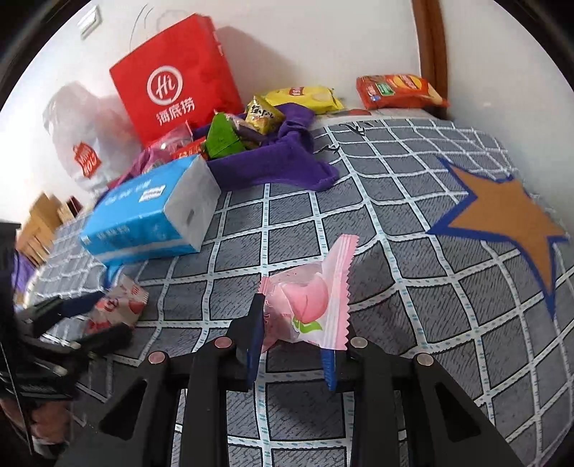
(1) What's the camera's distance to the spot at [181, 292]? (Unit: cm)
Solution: Approximately 15.2 centimeters
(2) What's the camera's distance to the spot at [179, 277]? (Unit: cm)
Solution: Approximately 16.2 centimeters
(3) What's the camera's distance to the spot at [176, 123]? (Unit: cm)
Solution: Approximately 35.8 centimeters
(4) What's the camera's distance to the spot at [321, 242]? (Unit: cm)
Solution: Approximately 15.4 centimeters
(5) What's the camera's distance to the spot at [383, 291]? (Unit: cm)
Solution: Approximately 11.6 centimeters
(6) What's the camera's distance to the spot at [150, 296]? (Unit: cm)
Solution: Approximately 15.4 centimeters
